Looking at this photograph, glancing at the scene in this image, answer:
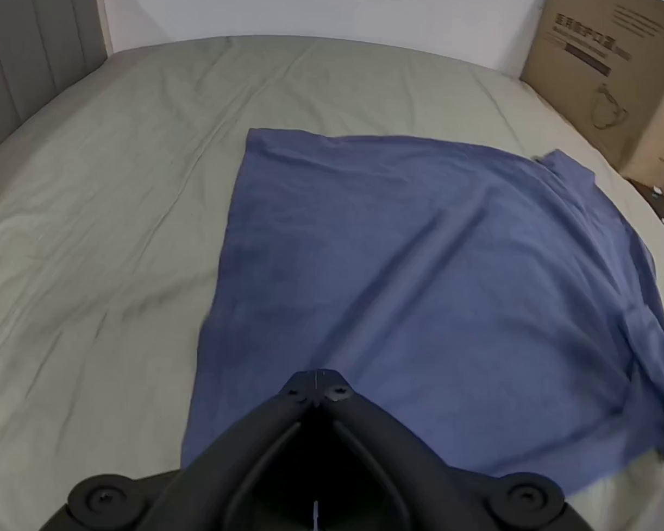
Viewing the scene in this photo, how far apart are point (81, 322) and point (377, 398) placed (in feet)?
0.805

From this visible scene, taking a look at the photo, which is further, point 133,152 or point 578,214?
point 578,214

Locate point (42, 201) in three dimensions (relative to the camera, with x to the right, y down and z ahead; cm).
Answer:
(-37.4, -7.7, 27.4)

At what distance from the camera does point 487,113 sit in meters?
0.549

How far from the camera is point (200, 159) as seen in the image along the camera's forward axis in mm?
342

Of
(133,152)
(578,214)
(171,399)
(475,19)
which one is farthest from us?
(475,19)

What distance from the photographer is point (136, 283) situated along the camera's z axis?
0.232 meters

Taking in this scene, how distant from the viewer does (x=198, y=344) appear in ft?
0.690

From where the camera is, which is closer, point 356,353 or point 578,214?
point 356,353

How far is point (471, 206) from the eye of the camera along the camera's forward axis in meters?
0.344

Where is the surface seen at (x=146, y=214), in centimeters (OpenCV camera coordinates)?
(-19.3, -5.1, 28.0)

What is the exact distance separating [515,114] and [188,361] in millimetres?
785

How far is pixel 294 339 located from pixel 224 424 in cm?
8.0

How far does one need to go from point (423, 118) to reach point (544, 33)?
844 millimetres

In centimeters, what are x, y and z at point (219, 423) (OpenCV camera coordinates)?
(-7.2, 10.5, 17.8)

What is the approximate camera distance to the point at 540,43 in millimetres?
738

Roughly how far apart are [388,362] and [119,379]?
20.1 cm

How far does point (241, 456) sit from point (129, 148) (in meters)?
0.439

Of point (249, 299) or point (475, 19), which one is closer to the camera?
point (249, 299)

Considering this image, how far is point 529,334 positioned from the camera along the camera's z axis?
9.74 inches

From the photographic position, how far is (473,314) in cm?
25.6

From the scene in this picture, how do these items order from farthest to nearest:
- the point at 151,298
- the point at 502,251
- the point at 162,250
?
the point at 502,251
the point at 162,250
the point at 151,298

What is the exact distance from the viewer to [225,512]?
46mm
